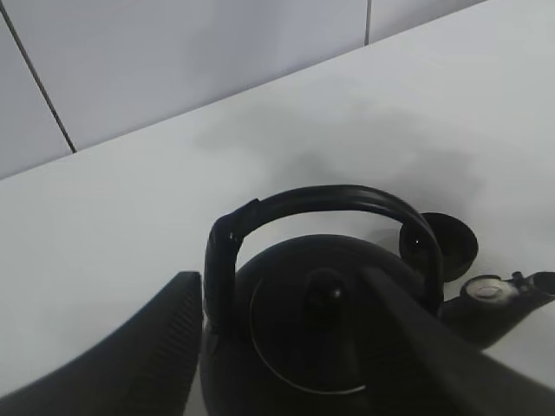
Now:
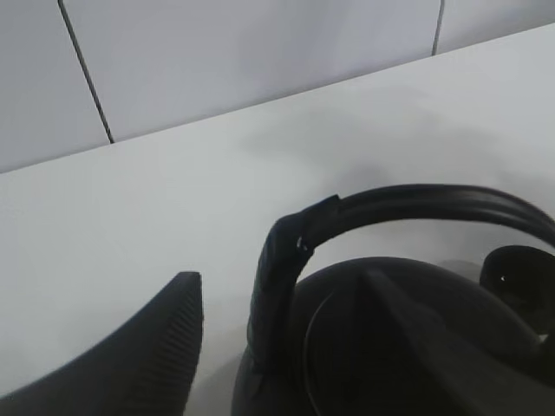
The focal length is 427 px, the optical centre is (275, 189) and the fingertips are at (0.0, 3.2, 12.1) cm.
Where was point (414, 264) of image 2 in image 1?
[337, 241]
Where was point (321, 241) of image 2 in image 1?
[247, 233]
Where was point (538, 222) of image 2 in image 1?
[402, 211]
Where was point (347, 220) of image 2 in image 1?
[263, 216]
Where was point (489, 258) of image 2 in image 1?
[406, 225]
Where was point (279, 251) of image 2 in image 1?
[218, 243]
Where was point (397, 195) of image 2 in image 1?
[298, 195]
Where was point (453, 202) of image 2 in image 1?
[340, 198]
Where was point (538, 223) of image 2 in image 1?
[402, 212]
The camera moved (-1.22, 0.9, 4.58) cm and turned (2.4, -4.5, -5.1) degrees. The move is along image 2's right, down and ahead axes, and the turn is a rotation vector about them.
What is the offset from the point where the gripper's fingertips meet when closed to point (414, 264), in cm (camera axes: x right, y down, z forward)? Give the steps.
Match in image 1: (337, 241)
Lens distortion: small
With the camera's turn undone = (337, 241) rotated by (-2.4, 4.5, 5.1) degrees = (366, 267)
Shift in x = 366 − 414 = -48 px
Pixels from centre = 366 − 275 = 91 px
Depth = (focal length × move right − pixels from centre × move ahead) / shift = (427 × (-1.22) − 91 × 4.58) / (-48) = (-520.94 − 416.78) / (-48) = -937.72 / (-48) = 19.5 cm
Right of the camera = (x − centre x) × depth / focal length = (414 − 275) × 19.5 / 427 = 6.3 cm
Down from the camera = (y − centre y) × depth / focal length = (264 − 189) × 19.5 / 427 = 3.4 cm
From the fingertips = (right, down, depth) − fingertips = (6.3, 3.4, 19.5) − (0.0, 3.2, 12.1) = (6.3, 0.2, 7.4) cm
Between the fingers? no
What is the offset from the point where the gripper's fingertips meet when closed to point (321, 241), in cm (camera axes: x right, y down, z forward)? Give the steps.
Match in image 1: (247, 233)
Lens distortion: small
With the camera's turn undone = (247, 233) rotated by (-2.4, 4.5, 5.1) degrees = (276, 250)
Shift in x = 276 − 321 = -45 px
Pixels from centre = 276 − 275 = 1 px
Depth = (focal length × move right − pixels from centre × move ahead) / shift = (427 × (-1.22) − 1 × 4.58) / (-45) = (-520.94 − 4.58) / (-45) = -525.52 / (-45) = 11.7 cm
Right of the camera = (x − centre x) × depth / focal length = (321 − 275) × 11.7 / 427 = 1.3 cm
Down from the camera = (y − centre y) × depth / focal length = (241 − 189) × 11.7 / 427 = 1.4 cm
From the fingertips = (right, down, depth) − fingertips = (1.3, 1.4, 11.7) − (0.0, 3.2, 12.1) = (1.3, -1.8, -0.4) cm
Between the fingers? maybe
